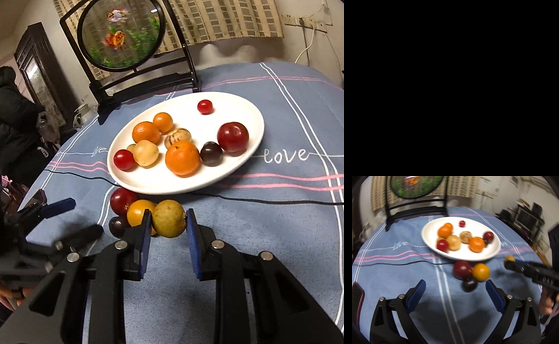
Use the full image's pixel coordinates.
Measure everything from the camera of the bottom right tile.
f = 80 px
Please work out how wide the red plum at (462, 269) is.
Best guess: 1.4 inches.
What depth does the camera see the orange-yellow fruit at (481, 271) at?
Approximately 5.8 inches.
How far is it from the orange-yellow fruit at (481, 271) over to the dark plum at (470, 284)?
Around 1.4 inches, point to point.
